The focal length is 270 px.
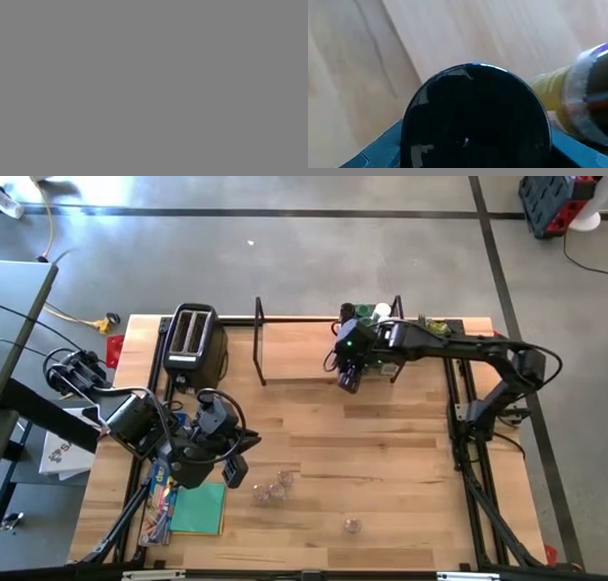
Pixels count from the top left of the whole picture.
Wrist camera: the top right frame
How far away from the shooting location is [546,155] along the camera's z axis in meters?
0.079

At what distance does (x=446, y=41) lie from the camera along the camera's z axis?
200 millimetres

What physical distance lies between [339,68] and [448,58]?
0.100m

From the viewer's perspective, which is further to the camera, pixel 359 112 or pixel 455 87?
pixel 359 112

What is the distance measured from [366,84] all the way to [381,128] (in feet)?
0.134

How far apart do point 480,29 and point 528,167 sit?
0.469 feet

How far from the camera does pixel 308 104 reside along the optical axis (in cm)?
21.9

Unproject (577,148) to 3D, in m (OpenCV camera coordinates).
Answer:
(0.035, 0.019, 0.079)

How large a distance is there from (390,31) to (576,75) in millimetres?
165

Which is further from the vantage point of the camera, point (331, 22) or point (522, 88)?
point (331, 22)

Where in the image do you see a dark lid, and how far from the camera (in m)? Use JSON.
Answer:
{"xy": [474, 137], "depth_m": 0.078}

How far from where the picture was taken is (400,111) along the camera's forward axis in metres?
0.230

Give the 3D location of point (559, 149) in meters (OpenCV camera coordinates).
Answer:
(0.029, 0.019, 0.078)

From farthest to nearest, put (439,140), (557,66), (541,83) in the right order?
(557,66) > (541,83) > (439,140)

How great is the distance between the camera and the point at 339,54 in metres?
0.229

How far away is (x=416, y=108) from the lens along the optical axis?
7.8 centimetres

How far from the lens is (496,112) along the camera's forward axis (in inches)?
3.08

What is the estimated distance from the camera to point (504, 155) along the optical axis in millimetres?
78
